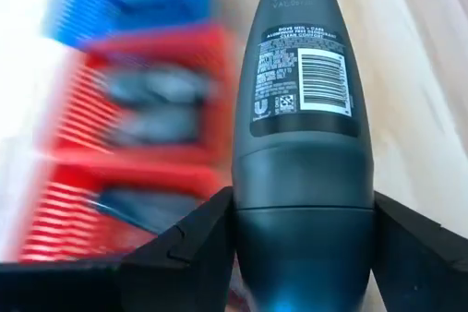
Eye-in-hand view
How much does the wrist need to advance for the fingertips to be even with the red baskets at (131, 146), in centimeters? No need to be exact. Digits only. 16
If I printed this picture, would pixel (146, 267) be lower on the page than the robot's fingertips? yes
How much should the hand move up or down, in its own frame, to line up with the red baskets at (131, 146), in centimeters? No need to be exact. down: 3
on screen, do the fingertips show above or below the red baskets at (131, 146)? below
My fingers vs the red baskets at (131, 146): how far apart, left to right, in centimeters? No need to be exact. left: 14
